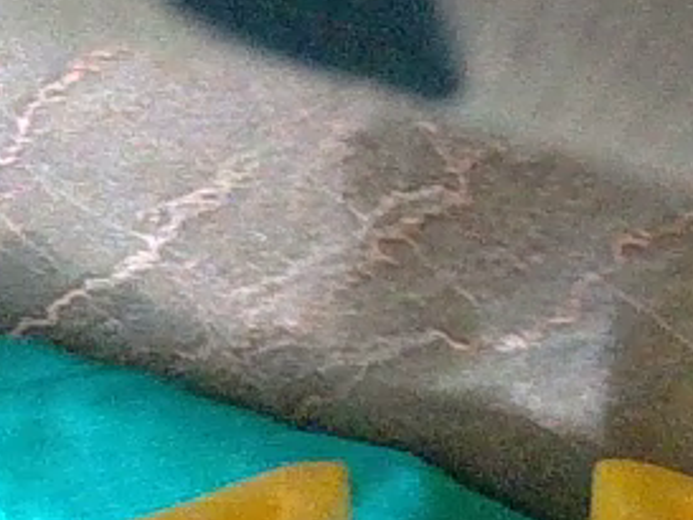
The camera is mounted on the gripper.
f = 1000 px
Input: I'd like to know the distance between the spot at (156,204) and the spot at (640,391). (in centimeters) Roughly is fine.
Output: 5 cm
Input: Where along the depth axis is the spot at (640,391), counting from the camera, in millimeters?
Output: 97 mm
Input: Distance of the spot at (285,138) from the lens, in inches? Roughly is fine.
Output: 4 in
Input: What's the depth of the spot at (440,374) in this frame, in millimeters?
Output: 103 mm
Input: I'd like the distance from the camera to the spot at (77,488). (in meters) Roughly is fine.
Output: 0.11 m
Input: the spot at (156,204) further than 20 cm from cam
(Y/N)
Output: N
